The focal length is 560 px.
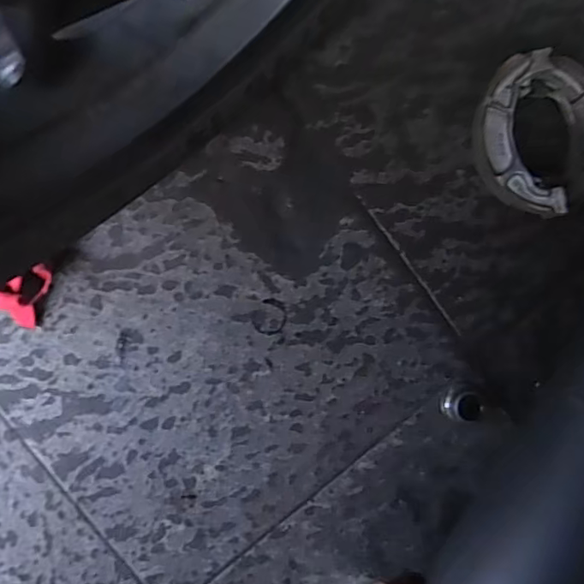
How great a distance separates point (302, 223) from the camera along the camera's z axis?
42.6 cm

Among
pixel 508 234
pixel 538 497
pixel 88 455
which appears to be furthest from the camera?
pixel 508 234

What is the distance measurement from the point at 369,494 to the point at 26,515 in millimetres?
249

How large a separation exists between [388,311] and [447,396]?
0.264 feet

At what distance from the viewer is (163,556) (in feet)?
1.35

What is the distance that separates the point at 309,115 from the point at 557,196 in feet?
0.63

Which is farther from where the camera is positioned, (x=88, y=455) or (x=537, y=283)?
(x=537, y=283)

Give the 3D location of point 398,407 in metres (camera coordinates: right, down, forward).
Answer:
(0.083, 0.089, 0.431)

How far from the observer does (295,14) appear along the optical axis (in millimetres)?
309

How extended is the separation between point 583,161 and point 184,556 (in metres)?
0.43

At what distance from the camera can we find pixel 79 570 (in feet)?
1.32

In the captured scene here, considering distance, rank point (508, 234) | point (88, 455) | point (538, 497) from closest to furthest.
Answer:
point (538, 497)
point (88, 455)
point (508, 234)

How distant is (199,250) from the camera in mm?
415

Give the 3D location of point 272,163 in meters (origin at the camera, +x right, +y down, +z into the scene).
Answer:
(-0.014, -0.097, 0.422)

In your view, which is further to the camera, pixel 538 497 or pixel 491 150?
pixel 491 150

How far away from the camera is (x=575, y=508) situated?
30.1 cm

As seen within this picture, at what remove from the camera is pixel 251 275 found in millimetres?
420

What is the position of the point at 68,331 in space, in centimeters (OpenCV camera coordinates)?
(-15.9, 2.8, 40.4)

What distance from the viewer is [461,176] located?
44.1cm

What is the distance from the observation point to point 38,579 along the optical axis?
0.40 metres

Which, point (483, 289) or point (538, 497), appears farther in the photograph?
point (483, 289)

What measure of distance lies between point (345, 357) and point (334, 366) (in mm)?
11

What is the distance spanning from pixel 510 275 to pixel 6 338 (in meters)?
0.38
